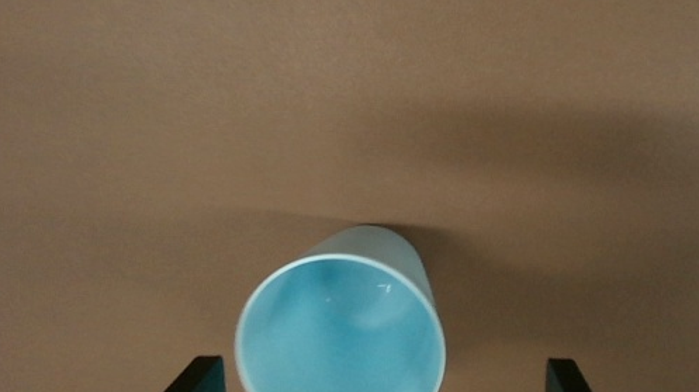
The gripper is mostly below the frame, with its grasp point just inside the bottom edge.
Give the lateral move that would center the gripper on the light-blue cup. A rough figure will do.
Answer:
0.03 m to the left.
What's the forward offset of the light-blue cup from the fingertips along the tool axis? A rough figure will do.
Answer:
0.10 m.
